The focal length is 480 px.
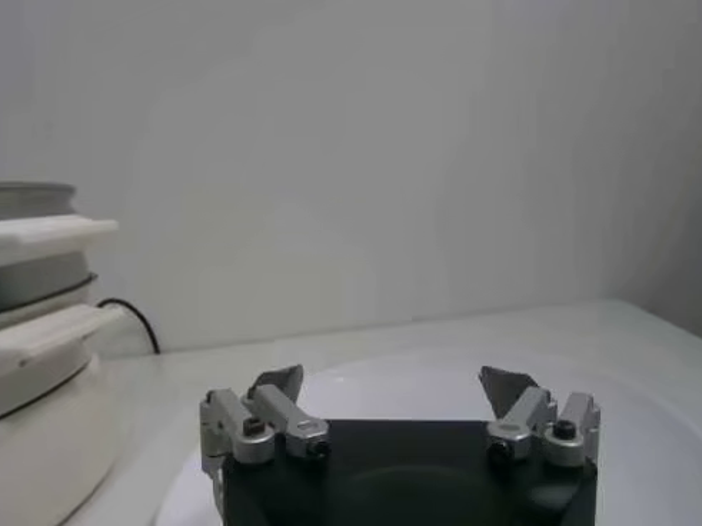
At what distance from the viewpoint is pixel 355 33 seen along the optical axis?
562 mm

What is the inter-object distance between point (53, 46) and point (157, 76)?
0.14 meters

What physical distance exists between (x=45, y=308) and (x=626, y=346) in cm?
48.1

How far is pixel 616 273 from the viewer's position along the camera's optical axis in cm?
59.6

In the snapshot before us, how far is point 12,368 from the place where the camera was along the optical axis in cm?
25.1

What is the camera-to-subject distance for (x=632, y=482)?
0.26 m

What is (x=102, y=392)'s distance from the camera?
13.92 inches

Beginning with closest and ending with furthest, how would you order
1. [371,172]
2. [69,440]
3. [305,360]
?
[69,440]
[305,360]
[371,172]

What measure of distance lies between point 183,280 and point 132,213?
10.7cm

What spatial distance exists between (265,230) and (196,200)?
0.311 feet

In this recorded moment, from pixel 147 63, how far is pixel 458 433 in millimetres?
601

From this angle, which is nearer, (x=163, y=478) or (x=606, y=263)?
(x=163, y=478)

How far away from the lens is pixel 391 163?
585mm

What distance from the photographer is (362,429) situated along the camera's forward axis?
0.518 feet

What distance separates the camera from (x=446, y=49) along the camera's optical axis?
55.8 cm

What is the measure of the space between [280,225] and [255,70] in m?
0.19

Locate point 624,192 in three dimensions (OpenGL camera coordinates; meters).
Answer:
(0.342, 0.089, -0.578)

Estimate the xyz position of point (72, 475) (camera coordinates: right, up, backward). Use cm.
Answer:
(-17.8, -13.6, -30.7)

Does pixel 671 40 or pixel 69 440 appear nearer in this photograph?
pixel 69 440

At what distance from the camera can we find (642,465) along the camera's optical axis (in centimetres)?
26.4

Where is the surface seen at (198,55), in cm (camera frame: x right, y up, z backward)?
(-18.5, 25.2, -58.4)

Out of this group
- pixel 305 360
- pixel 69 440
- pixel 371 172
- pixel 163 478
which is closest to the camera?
pixel 69 440
